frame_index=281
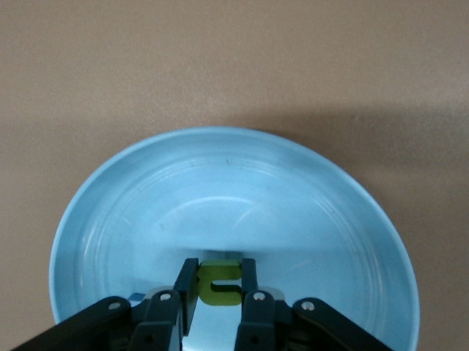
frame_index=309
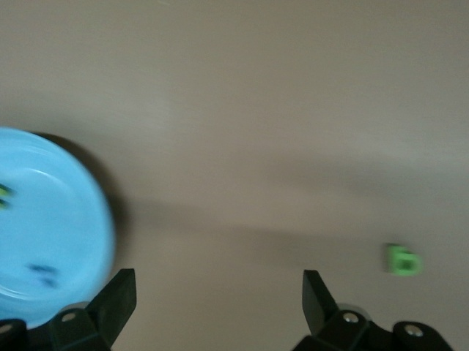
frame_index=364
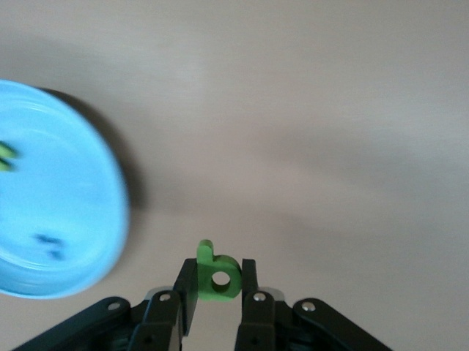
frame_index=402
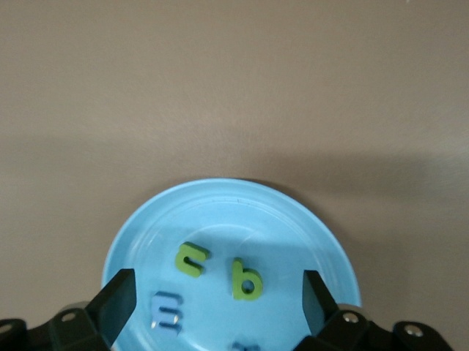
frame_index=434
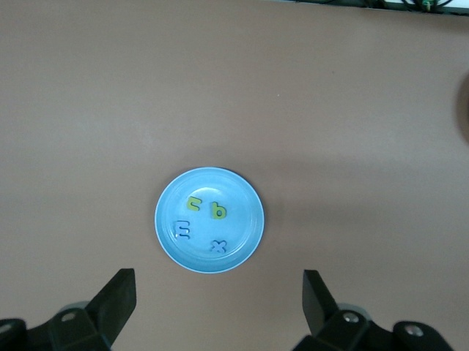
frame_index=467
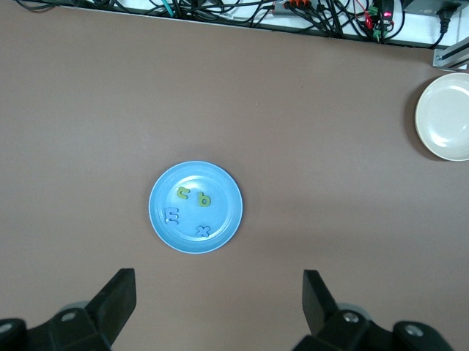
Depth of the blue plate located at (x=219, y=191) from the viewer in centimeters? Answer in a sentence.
The distance from the camera to the blue plate located at (x=219, y=191) comes out to 62.8 cm.

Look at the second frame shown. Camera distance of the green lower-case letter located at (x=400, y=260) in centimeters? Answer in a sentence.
The depth of the green lower-case letter located at (x=400, y=260) is 28.6 cm.

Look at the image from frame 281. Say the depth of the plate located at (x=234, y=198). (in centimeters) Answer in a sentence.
The picture puts the plate located at (x=234, y=198) at a depth of 16.1 cm.

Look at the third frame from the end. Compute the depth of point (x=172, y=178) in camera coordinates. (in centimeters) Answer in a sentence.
Point (x=172, y=178) appears at a camera distance of 24.0 cm.

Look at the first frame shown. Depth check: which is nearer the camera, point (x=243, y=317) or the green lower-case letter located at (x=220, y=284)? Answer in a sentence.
When point (x=243, y=317) and the green lower-case letter located at (x=220, y=284) are compared by distance to the camera, the closer is point (x=243, y=317).

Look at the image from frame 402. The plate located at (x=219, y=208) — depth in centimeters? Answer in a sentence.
The scene depth at the plate located at (x=219, y=208) is 22.8 cm.

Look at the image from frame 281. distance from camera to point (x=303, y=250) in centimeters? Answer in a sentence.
Looking through the camera, point (x=303, y=250) is about 16.1 cm away.

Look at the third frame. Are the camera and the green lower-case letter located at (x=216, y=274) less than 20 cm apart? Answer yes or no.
yes

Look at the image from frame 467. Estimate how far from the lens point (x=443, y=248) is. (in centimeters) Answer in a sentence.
From where the picture was taken, point (x=443, y=248) is about 66.6 cm away.

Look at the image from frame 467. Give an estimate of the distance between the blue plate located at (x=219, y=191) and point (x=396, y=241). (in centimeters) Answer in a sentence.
The vector from the blue plate located at (x=219, y=191) to point (x=396, y=241) has a length of 43.0 cm.

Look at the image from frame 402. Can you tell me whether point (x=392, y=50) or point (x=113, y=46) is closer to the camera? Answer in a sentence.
Between point (x=392, y=50) and point (x=113, y=46), the one more in the foreground is point (x=392, y=50).

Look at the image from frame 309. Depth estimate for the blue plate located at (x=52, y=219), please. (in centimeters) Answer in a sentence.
Relative to the camera, the blue plate located at (x=52, y=219) sits at a depth of 29.1 cm.

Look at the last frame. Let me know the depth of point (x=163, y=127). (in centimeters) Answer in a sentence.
From the lens, point (x=163, y=127) is about 62.5 cm away.

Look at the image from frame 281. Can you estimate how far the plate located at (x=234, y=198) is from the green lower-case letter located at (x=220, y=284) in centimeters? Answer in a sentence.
Between the green lower-case letter located at (x=220, y=284) and the plate located at (x=234, y=198), the distance is 4.7 cm.

